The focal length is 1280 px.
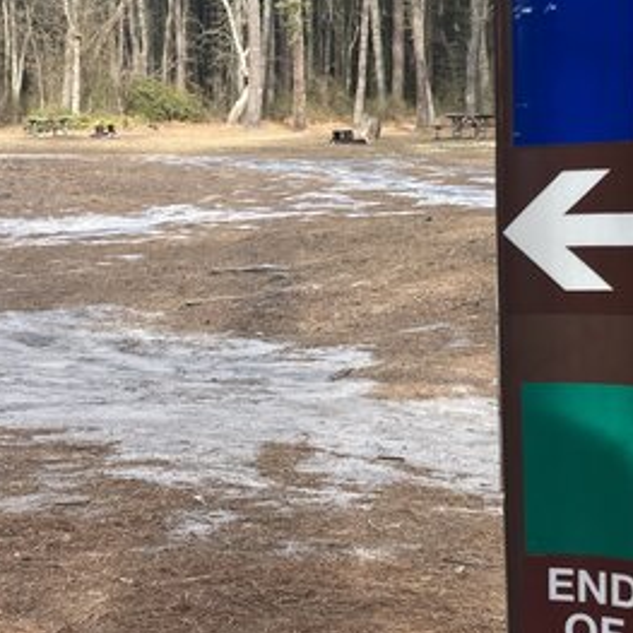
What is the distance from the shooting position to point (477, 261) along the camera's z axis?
9.56m

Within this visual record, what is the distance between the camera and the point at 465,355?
7.34m

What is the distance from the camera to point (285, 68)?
51420mm

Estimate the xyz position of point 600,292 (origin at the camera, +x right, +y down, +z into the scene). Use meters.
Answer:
(0.38, -0.03, 1.70)

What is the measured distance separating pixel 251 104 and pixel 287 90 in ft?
30.7

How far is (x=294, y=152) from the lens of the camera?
27.8m

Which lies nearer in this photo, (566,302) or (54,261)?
(566,302)

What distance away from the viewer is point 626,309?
169 centimetres

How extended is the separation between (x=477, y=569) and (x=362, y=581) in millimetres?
385

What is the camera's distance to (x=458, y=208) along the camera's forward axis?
46.5ft

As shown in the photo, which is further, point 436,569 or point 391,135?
point 391,135

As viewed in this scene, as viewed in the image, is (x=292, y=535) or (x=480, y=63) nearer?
(x=292, y=535)

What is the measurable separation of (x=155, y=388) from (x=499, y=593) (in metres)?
3.39

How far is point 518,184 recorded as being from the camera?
175 centimetres

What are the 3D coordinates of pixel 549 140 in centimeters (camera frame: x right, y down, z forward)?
(32, -24, 173)

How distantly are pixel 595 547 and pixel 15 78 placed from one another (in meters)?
47.7

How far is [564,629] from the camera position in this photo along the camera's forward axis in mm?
1739

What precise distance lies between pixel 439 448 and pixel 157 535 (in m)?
1.66

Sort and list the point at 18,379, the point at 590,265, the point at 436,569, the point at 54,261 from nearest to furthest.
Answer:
the point at 590,265, the point at 436,569, the point at 18,379, the point at 54,261

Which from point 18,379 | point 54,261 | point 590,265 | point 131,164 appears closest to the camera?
point 590,265

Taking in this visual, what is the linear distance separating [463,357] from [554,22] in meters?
5.62

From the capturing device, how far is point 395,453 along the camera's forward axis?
5396mm

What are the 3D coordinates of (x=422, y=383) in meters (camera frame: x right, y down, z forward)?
(0.55, 0.35, 6.75)
